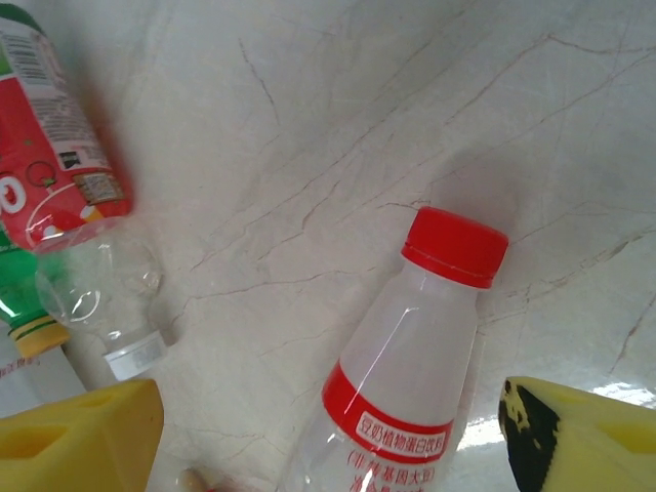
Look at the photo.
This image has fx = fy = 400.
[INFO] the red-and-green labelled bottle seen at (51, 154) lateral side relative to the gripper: left
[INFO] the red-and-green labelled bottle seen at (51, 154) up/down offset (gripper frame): up: 1.0 inches
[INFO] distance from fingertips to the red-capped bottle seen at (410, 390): 1.6 inches
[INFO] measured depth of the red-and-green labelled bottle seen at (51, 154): 7.9 inches
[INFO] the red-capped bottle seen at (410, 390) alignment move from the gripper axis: right: 1.0 inches, then down: 0.8 inches
